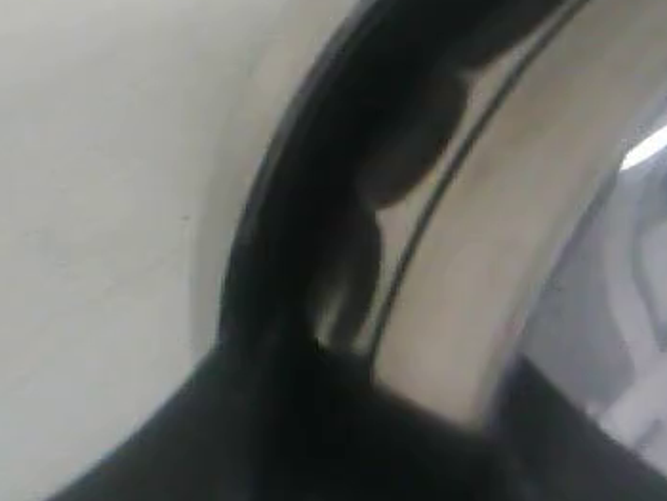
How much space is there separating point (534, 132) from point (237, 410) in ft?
0.145

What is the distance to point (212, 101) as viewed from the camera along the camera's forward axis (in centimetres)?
18.1

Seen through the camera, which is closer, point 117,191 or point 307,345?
point 307,345

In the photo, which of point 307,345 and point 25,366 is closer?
point 307,345

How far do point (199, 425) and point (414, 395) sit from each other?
0.96 inches

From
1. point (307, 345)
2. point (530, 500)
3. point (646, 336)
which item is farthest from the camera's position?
point (646, 336)

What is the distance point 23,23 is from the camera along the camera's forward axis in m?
0.167

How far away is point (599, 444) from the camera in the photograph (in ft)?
0.299

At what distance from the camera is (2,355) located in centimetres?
18.5

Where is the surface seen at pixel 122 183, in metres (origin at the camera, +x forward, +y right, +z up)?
(0.182, -0.041, 0.013)

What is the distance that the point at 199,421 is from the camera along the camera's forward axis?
9.3 centimetres

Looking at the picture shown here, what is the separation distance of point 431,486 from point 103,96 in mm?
106

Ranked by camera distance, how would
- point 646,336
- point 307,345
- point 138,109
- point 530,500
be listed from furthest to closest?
point 138,109, point 646,336, point 307,345, point 530,500

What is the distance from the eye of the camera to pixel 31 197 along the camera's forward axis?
0.178 m

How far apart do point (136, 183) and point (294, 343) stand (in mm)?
76

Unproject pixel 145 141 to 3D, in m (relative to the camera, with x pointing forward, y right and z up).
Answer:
(0.180, -0.036, 0.021)

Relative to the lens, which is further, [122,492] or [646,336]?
[646,336]

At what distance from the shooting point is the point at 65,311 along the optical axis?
0.613 feet

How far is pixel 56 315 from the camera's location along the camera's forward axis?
7.33 inches

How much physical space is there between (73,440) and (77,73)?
0.075m

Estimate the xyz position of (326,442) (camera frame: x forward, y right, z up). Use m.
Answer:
(0.116, -0.001, -0.023)

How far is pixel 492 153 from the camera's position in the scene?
106 mm
